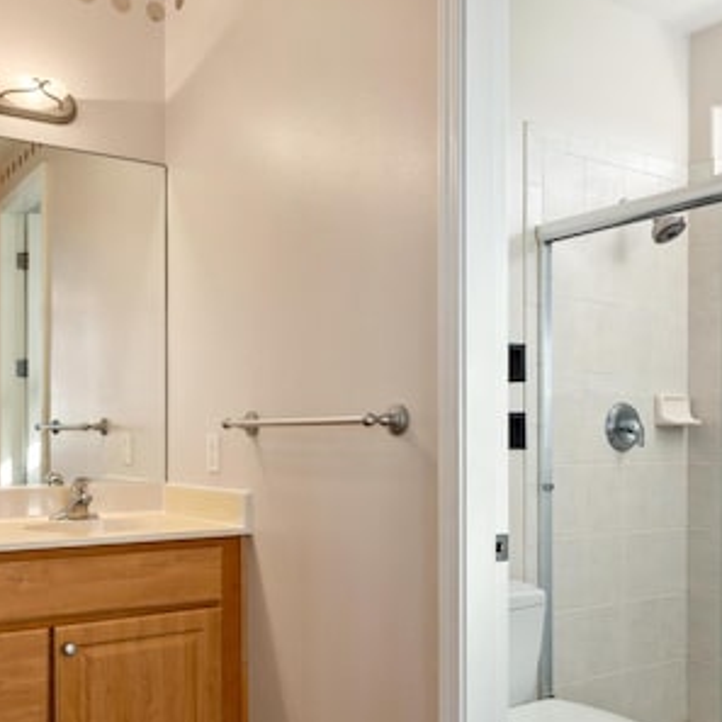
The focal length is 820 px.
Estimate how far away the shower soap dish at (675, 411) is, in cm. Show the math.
Edge pixels: (654, 420), (702, 420)
Physical size ~ 15.8 cm
Apparent size = 702 - 654 = 48 px
Distance = focal length * physical size / apparent size = 820 * 15.8 / 48 = 269.9 cm
